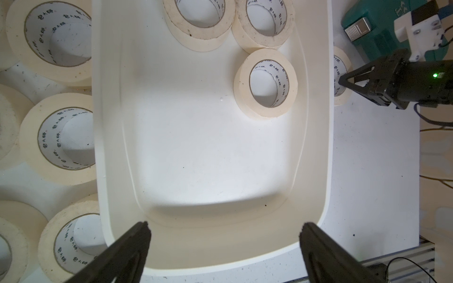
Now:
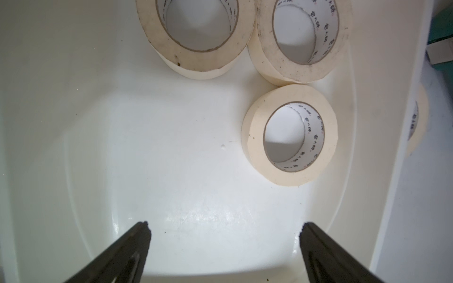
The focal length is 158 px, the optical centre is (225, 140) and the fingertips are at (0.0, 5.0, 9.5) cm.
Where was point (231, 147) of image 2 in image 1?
[227, 99]
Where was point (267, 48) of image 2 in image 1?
[245, 26]
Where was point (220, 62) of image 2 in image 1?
[217, 34]
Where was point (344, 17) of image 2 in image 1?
[289, 8]
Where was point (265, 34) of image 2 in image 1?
[243, 17]
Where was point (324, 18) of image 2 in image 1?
[278, 10]
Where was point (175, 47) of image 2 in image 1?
[187, 24]
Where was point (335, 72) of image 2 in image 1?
[290, 43]
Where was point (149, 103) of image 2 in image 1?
[167, 69]
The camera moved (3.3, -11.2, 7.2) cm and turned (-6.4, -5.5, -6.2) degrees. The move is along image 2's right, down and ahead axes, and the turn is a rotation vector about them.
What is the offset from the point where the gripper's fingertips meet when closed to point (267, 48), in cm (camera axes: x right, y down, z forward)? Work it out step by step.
Same point in image 1: (245, 26)
Lens distortion: small, but non-square pixels can throw off triangulation
Estimated depth ≈ 17.2 cm
Right of the camera ≈ 4.5 cm
Down from the camera ≈ -9.4 cm
Offset = (right, down, depth) - fingertips = (4.5, -9.4, 17.2) - (0.0, 5.0, 9.5) = (4.5, -14.4, 7.7) cm
Between the fingers? no
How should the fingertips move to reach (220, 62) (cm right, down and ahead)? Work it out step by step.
Same point in image 1: (217, 34)
Lens distortion: small, but non-square pixels can throw off triangulation
Estimated depth ≈ 16.5 cm
Right of the camera ≈ -0.5 cm
Down from the camera ≈ -7.6 cm
Offset = (right, down, depth) - fingertips = (-0.5, -7.6, 16.5) - (0.0, 5.0, 9.5) = (-0.5, -12.6, 7.0) cm
Between the fingers? no
